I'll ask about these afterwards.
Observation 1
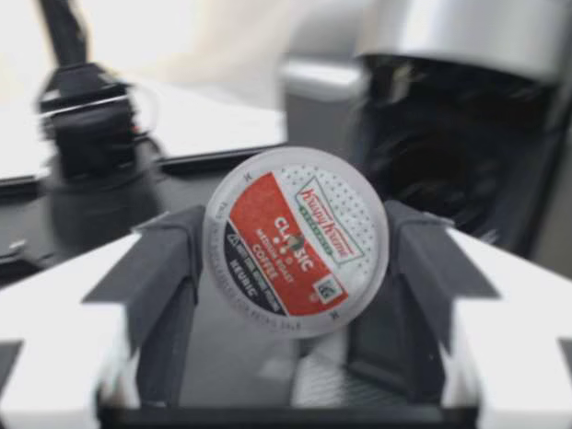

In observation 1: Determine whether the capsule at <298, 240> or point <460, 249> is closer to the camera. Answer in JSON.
{"result": "point <460, 249>"}
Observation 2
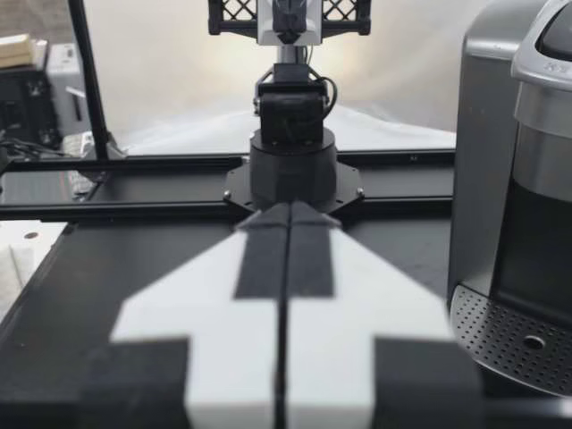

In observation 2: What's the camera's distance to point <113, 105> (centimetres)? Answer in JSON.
{"result_cm": 100.2}
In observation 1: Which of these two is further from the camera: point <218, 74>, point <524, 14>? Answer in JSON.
{"result": "point <218, 74>"}
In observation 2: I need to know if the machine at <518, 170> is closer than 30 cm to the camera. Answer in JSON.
{"result": false}
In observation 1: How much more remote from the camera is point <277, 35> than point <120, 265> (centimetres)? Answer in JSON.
{"result_cm": 82.1}
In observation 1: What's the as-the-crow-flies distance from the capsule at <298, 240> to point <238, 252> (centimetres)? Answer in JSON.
{"result_cm": 1.3}
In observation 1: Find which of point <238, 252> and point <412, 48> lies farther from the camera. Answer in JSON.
{"result": "point <412, 48>"}
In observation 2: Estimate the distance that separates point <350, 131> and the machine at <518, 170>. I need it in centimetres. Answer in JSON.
{"result_cm": 61.4}
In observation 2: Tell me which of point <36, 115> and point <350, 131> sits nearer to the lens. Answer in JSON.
{"result": "point <350, 131>"}
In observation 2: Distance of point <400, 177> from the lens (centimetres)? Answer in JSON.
{"result_cm": 87.3}
